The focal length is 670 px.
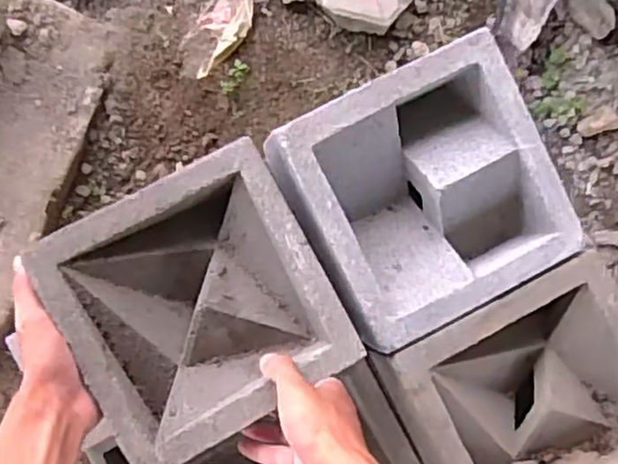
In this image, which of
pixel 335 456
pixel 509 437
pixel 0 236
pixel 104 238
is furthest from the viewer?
pixel 0 236

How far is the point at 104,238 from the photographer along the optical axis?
20.13 inches

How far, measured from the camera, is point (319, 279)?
0.527 meters

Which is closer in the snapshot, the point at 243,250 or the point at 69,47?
the point at 243,250

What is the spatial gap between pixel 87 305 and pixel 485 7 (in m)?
0.977

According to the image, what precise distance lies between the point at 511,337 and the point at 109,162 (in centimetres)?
79.6

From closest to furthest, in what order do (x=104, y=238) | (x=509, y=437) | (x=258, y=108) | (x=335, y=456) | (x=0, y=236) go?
1. (x=335, y=456)
2. (x=104, y=238)
3. (x=509, y=437)
4. (x=0, y=236)
5. (x=258, y=108)

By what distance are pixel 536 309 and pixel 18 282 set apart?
414mm

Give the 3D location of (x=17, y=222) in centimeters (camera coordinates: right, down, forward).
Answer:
(-46.6, -1.4, 107.5)

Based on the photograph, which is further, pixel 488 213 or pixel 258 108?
pixel 258 108

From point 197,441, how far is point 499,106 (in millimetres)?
355

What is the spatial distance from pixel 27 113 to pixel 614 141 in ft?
3.324

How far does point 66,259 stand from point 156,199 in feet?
0.264

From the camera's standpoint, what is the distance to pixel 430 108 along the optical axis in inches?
23.08

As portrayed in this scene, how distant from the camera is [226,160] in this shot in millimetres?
528

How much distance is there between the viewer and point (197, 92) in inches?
46.30

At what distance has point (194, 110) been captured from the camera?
1.178 metres

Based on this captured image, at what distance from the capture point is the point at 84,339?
19.70 inches

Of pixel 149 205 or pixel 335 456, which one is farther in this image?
pixel 149 205

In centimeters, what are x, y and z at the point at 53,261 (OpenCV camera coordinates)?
(-19.0, 2.2, 50.1)

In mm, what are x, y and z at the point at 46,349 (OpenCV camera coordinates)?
(-189, 85, 481)

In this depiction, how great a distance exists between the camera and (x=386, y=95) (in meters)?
0.533

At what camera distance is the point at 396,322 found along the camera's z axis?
53.6cm
